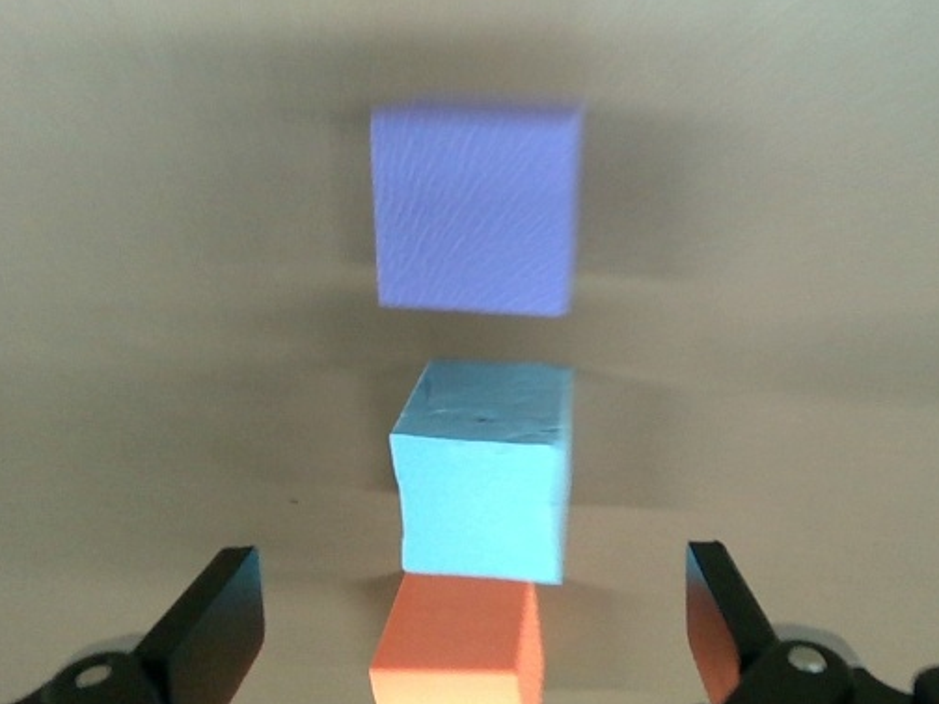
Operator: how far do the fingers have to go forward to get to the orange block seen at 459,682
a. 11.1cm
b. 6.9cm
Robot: a
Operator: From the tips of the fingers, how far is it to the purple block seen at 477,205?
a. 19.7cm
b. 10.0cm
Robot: b
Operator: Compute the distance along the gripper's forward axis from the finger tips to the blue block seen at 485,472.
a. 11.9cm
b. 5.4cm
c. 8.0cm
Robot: c
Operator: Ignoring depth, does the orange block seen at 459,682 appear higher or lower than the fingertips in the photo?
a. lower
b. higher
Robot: a
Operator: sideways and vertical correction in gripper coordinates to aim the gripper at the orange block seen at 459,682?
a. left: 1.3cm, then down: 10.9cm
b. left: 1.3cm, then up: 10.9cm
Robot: a
